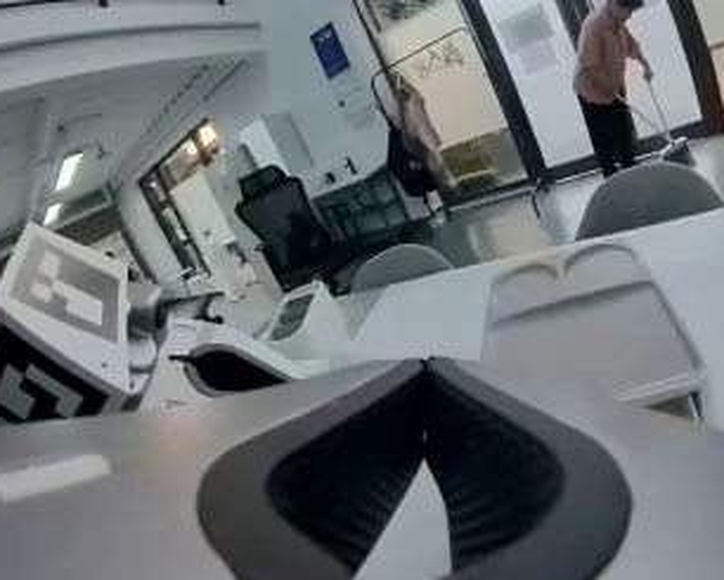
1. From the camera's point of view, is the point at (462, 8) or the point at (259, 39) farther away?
point at (259, 39)
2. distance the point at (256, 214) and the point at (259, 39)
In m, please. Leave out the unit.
2.11
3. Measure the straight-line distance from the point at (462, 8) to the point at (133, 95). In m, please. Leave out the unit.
3.54
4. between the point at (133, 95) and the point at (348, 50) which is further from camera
point at (133, 95)
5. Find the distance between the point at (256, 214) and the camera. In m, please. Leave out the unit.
2.46
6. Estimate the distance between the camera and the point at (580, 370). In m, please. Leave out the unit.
0.29
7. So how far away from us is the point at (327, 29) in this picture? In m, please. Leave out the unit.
2.64
